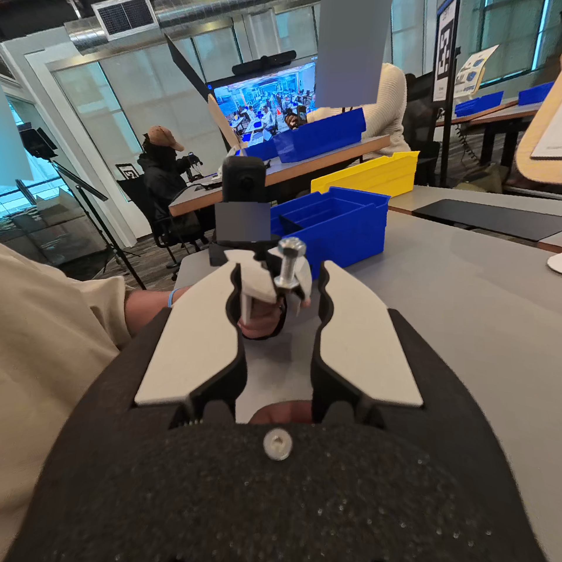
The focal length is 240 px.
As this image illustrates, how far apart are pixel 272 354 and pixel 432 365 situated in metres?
0.249

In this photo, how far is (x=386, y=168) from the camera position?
634 mm

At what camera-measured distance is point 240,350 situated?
7.5 centimetres

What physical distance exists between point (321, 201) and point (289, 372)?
426 millimetres

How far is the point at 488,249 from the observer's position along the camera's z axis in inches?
14.42

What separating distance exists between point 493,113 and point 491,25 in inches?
180.91

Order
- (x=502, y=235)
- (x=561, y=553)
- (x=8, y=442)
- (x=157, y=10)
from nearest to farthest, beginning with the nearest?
1. (x=561, y=553)
2. (x=8, y=442)
3. (x=502, y=235)
4. (x=157, y=10)

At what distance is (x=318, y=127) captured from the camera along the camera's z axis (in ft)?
2.626

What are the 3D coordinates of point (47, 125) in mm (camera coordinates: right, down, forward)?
(-3536, -2344, 3569)

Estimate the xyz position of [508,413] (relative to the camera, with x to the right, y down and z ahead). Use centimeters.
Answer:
(17.9, 10.5, 18.5)

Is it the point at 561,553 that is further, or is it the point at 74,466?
the point at 561,553

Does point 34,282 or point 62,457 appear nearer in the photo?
point 62,457

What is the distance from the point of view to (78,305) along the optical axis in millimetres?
301

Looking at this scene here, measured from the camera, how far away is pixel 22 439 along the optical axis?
21.2 cm

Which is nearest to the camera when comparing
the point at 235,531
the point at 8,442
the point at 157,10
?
the point at 235,531

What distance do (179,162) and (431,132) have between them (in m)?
1.841

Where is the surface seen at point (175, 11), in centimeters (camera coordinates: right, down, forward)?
(-137.1, -351.4, 308.0)

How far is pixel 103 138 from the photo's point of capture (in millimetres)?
3980

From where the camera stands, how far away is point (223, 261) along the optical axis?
0.202 meters

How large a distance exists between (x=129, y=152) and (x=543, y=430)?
5.477 m

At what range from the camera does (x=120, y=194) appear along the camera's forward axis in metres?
4.311

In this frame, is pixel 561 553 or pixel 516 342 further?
pixel 516 342

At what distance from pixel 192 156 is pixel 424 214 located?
6.872ft
